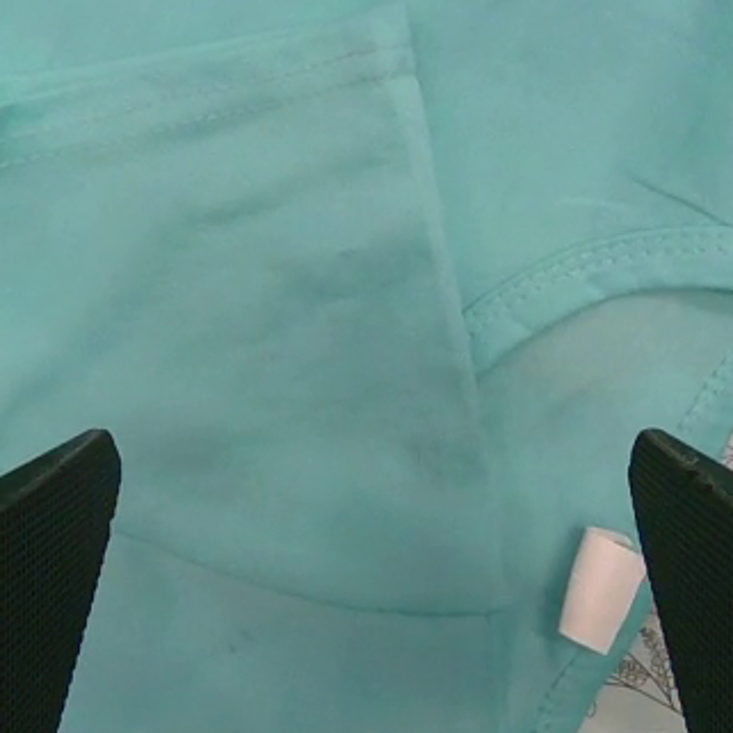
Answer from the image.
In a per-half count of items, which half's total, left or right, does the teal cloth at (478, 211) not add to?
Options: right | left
left
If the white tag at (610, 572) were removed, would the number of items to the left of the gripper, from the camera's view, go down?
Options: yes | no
no
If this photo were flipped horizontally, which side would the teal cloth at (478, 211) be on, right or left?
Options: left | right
left
